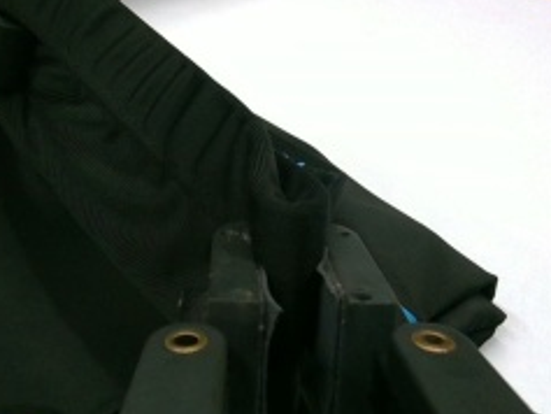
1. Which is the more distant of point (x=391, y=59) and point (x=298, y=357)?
Point (x=391, y=59)
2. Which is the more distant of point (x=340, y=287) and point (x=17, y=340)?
Point (x=17, y=340)
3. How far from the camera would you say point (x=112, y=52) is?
0.147 meters
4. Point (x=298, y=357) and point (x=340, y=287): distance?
0.019 meters
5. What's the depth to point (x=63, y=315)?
0.166 meters
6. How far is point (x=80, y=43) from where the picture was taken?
0.151 meters
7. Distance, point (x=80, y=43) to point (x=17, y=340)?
0.098 meters
